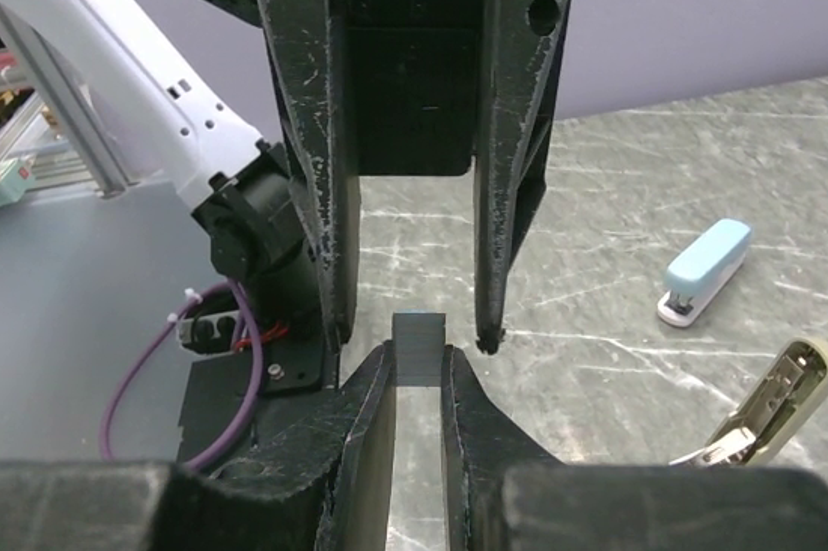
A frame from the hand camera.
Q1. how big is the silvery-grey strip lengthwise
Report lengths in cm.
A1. 1.9 cm.

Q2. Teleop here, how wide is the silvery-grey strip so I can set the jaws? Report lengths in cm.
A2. 1.3 cm.

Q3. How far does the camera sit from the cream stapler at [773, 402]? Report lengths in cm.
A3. 32.5 cm.

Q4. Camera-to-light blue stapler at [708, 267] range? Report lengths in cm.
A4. 44.1 cm.

